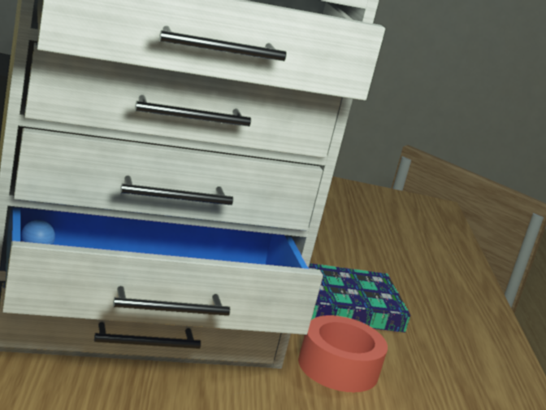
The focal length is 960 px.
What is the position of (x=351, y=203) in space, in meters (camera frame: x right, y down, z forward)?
(0.152, -0.002, 1.861)

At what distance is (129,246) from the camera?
1.213 meters

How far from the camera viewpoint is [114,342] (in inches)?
44.02

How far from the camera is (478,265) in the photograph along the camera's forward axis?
67.59 inches

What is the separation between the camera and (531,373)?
1.385 metres

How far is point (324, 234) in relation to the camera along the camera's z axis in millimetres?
1689

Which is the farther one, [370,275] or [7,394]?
[370,275]

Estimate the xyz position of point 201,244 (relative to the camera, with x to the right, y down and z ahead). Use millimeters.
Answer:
(-92, 51, 1236)

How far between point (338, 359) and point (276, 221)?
0.674ft

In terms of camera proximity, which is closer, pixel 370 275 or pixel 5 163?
pixel 5 163

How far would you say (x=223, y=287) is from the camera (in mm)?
1065

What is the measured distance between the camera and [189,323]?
1074 millimetres

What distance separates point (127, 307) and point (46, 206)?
6.40 inches

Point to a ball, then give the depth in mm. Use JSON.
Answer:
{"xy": [38, 233], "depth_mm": 1129}

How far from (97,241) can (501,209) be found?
1429mm

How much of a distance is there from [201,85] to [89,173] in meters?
0.157

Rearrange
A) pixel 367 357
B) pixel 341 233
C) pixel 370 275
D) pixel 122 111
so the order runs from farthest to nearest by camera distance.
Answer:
1. pixel 341 233
2. pixel 370 275
3. pixel 367 357
4. pixel 122 111

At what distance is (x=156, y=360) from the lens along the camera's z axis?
1197mm
